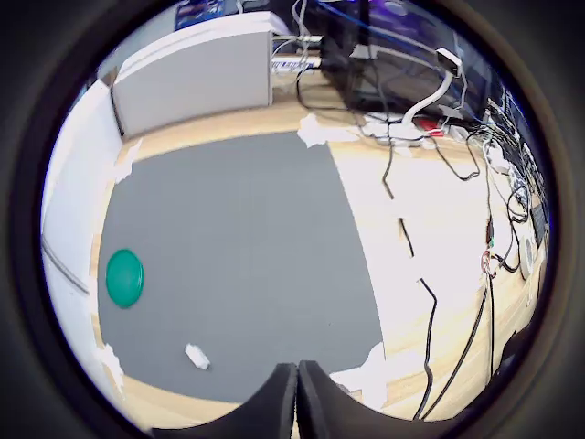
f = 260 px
> Find the depth of pixel <102, 249>.
~280 mm
> which of pixel <347, 362> and pixel <398, 286> does the camera see from farther away
pixel <398, 286>
> Please compute the straight-line distance between pixel <102, 249> and pixel <471, 291>.
~567 mm
> Estimate the distance between the camera and pixel <471, 291>.
~264 mm
> Pixel <233, 84> vs pixel <272, 299>, which is nearer the lens?
pixel <272, 299>
